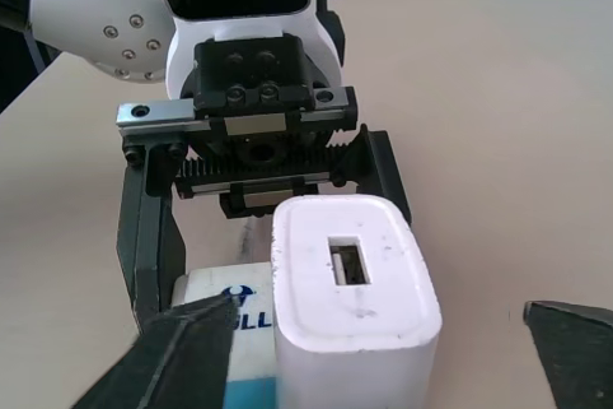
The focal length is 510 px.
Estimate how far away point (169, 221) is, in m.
0.164
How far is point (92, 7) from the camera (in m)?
0.206
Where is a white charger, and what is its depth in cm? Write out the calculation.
Pixel: (356, 311)
Endpoints: (278, 360), (434, 355)
Span in pixels = sqrt((434 - 278)^2 + (360 - 355)^2) = 156 px
True span ≈ 2.6 cm
Distance from the camera = focal length * true span / span in pixels = 510 * 2.6 / 156 = 8.5 cm
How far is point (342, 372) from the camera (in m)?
0.080
